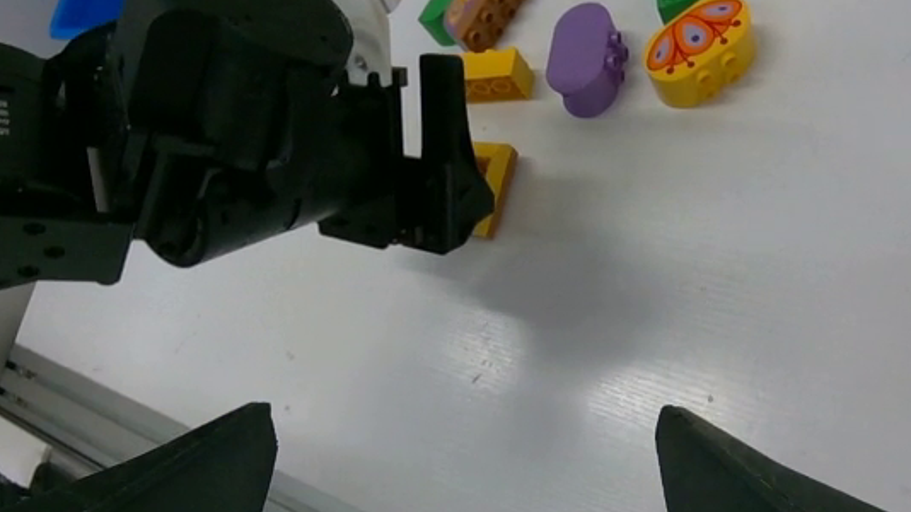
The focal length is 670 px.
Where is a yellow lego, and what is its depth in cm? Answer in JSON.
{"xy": [703, 50], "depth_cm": 37.6}
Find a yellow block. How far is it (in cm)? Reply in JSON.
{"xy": [499, 159], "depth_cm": 44.3}
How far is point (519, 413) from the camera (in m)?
0.415
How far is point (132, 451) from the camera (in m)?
0.579
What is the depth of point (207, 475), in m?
0.115
